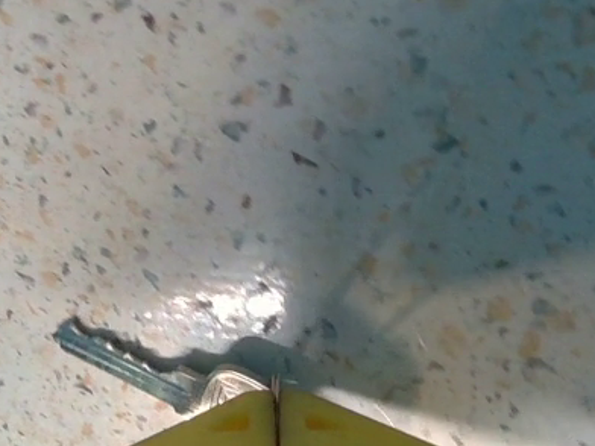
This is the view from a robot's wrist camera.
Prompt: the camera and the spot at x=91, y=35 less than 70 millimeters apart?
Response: no

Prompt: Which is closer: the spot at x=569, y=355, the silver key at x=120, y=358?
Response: spot at x=569, y=355

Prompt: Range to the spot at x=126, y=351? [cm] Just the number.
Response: 11.4

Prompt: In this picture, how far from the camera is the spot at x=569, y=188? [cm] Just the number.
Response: 8.1

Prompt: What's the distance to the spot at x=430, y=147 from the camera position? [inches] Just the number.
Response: 3.3

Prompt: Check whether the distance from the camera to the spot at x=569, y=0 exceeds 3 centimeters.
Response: yes

